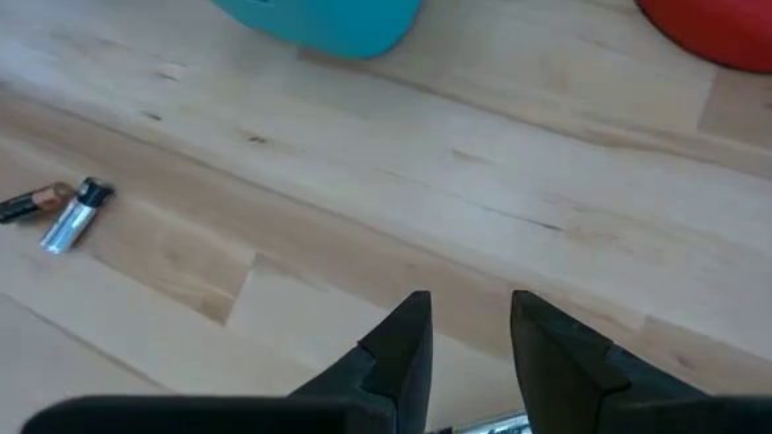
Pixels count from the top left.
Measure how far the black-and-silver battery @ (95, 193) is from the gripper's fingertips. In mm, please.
256 mm
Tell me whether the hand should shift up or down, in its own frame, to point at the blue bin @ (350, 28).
Up
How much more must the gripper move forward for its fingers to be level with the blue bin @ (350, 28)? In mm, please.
125 mm
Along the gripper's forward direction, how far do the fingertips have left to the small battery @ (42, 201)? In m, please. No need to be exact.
0.15 m
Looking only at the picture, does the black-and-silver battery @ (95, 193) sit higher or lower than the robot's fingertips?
Higher
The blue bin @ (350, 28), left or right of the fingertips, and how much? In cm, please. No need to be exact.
Left: 5 cm
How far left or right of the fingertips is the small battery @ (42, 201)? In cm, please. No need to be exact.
Left: 24 cm
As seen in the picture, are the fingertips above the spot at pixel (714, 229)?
No
